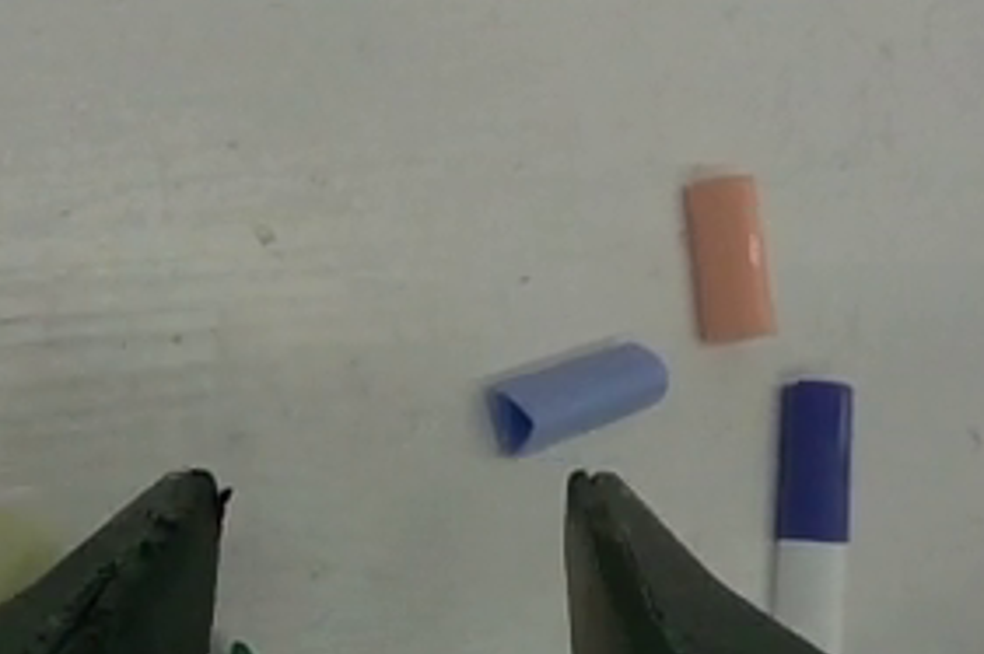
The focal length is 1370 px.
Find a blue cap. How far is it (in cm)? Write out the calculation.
Location: (817, 403)
Endpoints: (811, 541), (816, 383)
Apparent span = sqrt((816 - 811)^2 + (541 - 383)^2) = 158 px
Real span: about 2.9 cm
Distance from the camera = focal length * real span / apparent span = 1370 * 2.9 / 158 = 25.1 cm
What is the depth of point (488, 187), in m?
0.24
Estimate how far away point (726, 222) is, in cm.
25.3
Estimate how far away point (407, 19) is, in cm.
23.1
